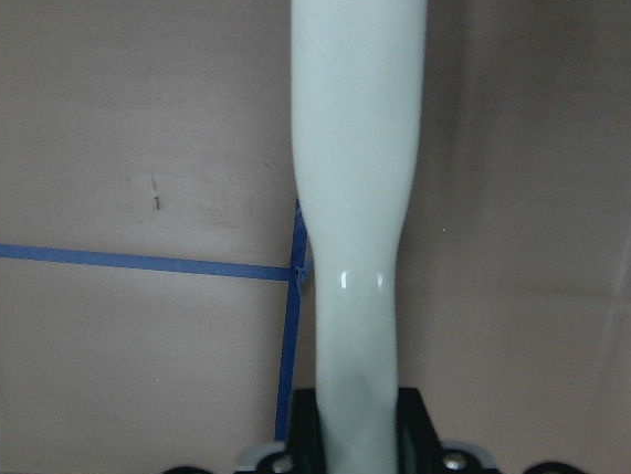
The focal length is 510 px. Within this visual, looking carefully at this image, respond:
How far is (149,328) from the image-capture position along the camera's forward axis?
38.5 centimetres

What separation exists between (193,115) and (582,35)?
0.869 feet

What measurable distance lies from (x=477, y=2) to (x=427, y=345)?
0.24 metres

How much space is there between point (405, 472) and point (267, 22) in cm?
28.8

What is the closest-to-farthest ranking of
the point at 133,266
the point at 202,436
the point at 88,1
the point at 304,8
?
the point at 304,8, the point at 88,1, the point at 133,266, the point at 202,436

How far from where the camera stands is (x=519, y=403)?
0.40 m

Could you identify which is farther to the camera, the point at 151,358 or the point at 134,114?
the point at 151,358

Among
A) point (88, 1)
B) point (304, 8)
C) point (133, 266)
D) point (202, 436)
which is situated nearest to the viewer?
point (304, 8)

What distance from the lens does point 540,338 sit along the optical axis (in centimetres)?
38.6

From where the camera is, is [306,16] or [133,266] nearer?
[306,16]

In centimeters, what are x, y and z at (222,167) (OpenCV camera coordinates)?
(-6.5, -4.8, 35.7)

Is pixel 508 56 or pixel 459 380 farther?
pixel 459 380

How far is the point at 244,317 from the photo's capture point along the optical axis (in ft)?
1.26

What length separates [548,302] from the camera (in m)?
0.38

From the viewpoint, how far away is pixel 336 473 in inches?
5.44

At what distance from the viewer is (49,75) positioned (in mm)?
343

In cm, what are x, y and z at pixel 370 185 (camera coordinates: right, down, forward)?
(1.6, -1.5, 14.4)

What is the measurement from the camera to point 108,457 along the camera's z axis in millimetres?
412

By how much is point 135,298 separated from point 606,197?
1.140 ft

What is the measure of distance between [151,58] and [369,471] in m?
0.30

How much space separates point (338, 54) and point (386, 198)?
1.64 inches

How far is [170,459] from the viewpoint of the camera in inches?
16.20

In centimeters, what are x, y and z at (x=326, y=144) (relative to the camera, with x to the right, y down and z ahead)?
(0.3, -2.6, 14.3)
